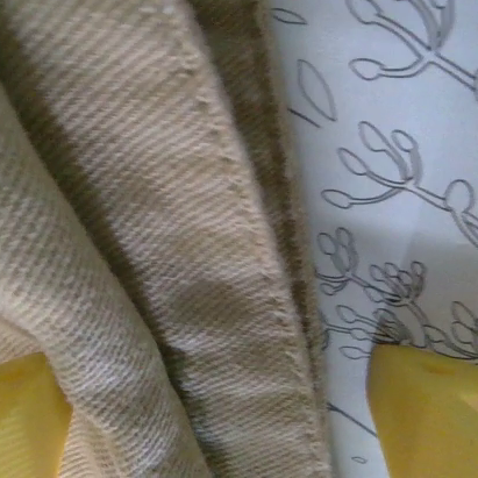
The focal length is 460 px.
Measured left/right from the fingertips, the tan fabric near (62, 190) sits 1.1 in to the left.
